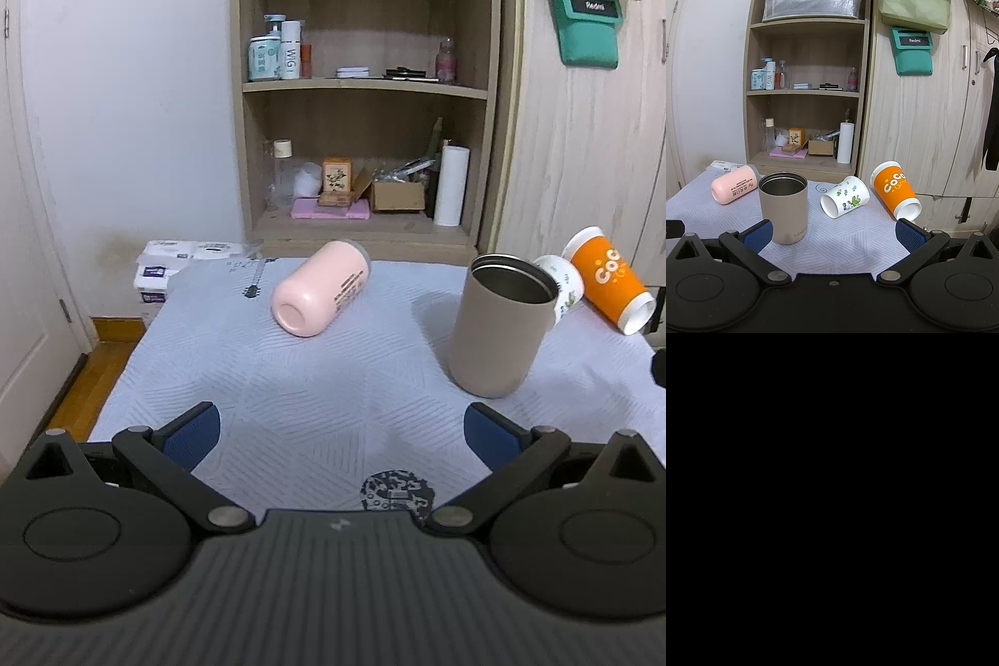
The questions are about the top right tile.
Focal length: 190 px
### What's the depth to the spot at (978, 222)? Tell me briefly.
Somewhere near 31.7in.

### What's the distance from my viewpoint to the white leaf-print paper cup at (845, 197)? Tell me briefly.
Close to 14.1in.

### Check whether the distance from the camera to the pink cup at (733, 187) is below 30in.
yep

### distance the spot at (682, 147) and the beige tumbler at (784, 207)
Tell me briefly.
Estimated: 58.0in.

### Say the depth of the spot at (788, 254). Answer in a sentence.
It's 10.8in away.

